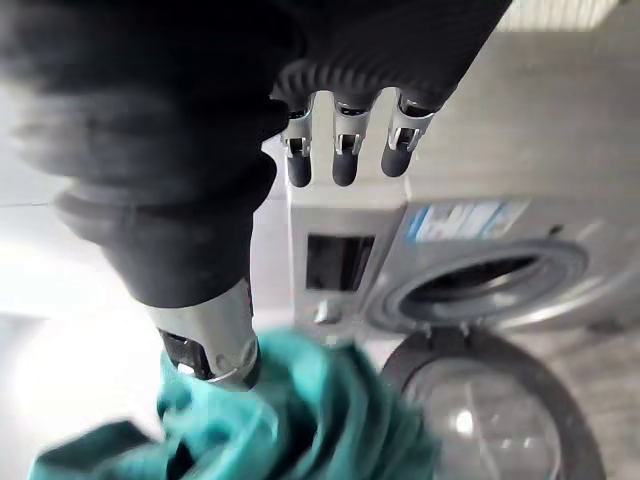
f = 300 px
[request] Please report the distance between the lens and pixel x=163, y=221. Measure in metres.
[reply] It's roughly 0.06 m from the lens.
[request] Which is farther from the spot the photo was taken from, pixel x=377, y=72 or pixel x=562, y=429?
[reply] Pixel x=562, y=429 sits farther back.
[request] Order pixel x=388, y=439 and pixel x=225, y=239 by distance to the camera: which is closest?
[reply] Pixel x=225, y=239 sits closer.
